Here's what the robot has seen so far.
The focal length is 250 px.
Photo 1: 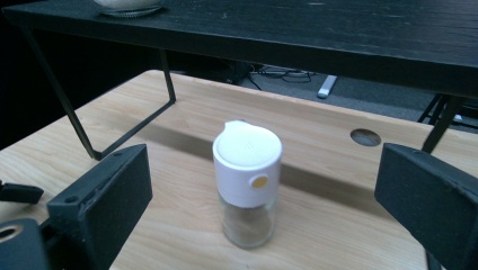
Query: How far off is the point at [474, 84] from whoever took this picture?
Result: 0.121m from the camera.
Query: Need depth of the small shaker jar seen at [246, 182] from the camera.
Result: The depth is 0.185m.
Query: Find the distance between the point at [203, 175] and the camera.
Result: About 0.336m.
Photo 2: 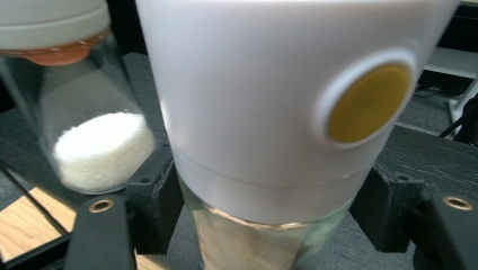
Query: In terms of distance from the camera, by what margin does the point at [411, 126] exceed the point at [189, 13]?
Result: 1.524m, approximately.
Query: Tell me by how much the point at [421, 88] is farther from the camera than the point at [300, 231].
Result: 1.802m farther.
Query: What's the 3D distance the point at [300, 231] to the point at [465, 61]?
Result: ~2.019m
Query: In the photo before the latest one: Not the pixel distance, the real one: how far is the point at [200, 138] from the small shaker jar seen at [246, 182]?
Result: 0.228m or so.
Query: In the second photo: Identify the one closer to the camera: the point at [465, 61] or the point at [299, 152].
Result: The point at [299, 152], I think.
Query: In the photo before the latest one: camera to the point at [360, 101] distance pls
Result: That's 1.689m.
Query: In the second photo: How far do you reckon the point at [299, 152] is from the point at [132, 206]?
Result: Close to 0.049m.
